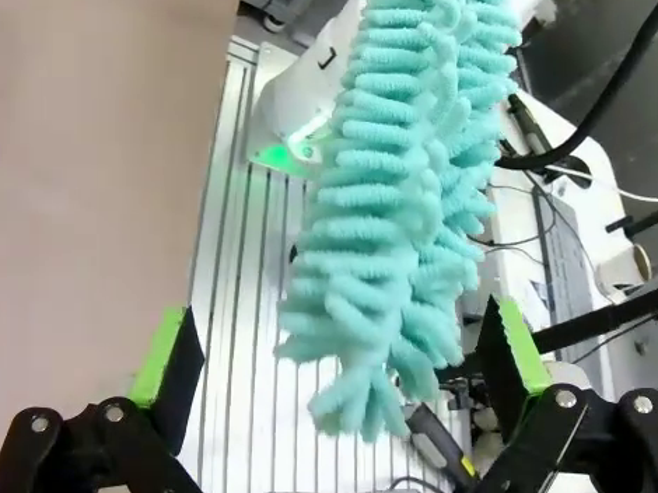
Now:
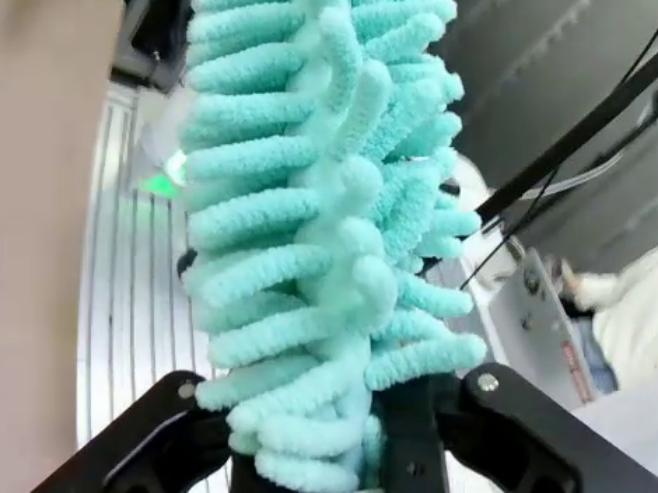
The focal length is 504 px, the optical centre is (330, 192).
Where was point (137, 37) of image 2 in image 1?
out of view
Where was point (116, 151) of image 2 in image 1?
[232, 116]
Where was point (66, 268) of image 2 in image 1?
[170, 281]
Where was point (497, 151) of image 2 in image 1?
[617, 126]
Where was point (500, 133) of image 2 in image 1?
[623, 107]
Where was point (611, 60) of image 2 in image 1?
out of view
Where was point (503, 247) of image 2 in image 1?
[630, 258]
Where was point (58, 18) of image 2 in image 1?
out of view
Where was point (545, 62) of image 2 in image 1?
out of view
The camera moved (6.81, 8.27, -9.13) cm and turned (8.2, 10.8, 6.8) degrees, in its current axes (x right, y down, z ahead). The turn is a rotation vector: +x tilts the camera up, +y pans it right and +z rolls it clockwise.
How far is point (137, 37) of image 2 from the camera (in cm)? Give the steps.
Match in image 1: out of view, so can't triangulate
Depth: about 191.0 cm
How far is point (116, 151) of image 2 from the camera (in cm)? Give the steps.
Match in image 1: (232, 116)
Lens distortion: too large to triangulate
Depth: about 78.4 cm
